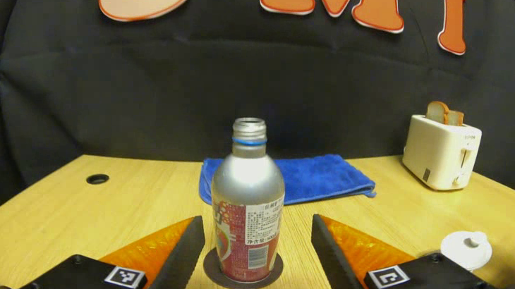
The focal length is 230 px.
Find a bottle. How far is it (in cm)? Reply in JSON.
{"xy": [246, 185], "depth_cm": 14.9}
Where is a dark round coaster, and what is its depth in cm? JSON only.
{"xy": [211, 260], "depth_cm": 21.4}
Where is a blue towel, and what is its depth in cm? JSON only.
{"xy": [322, 177], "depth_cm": 43.8}
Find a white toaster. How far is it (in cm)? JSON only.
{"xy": [441, 146], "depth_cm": 37.1}
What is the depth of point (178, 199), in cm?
35.6
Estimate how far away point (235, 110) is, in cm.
47.0
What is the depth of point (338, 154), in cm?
54.8
